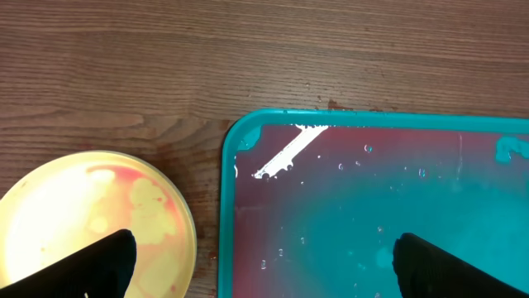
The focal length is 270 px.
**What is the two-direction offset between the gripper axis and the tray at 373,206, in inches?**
4.7 to the right; 4.6 down

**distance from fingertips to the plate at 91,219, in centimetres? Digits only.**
25.0

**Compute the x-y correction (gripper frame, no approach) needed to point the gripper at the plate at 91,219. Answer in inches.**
6.9 to the left; 4.3 down

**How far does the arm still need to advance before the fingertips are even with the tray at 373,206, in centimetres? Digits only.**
17.2

